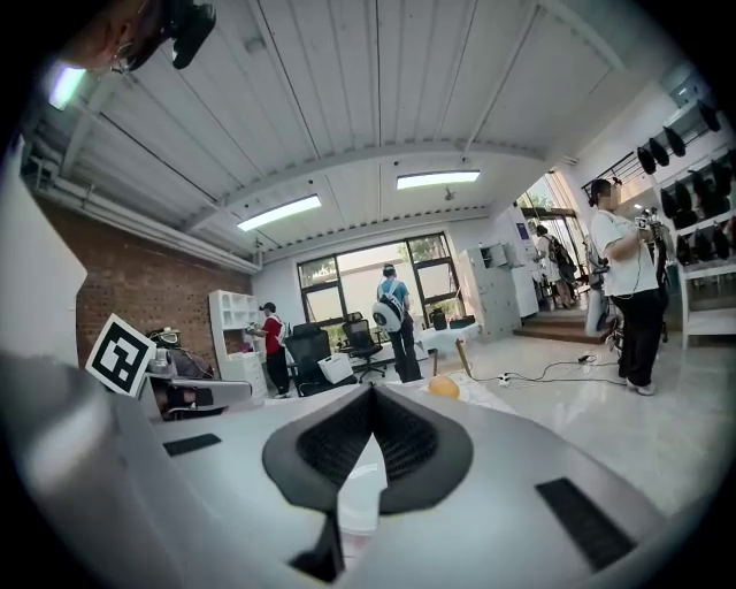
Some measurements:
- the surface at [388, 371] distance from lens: 288.2 centimeters
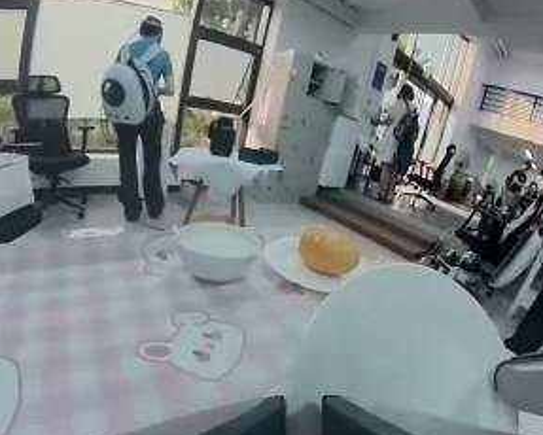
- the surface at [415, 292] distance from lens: 12.2 centimeters
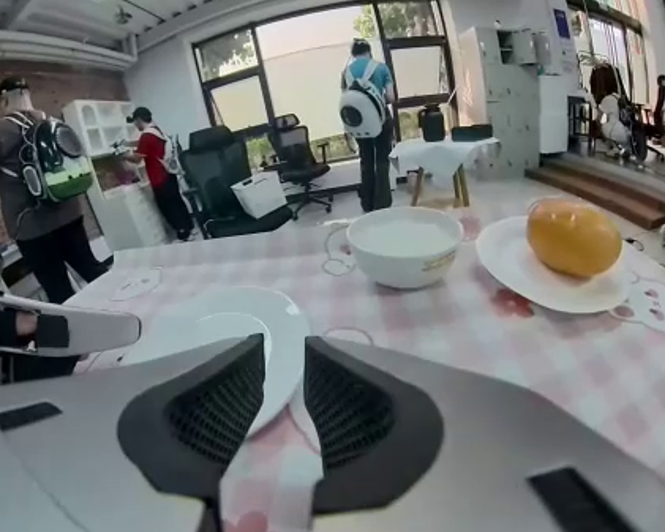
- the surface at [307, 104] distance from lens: 276.5 centimeters
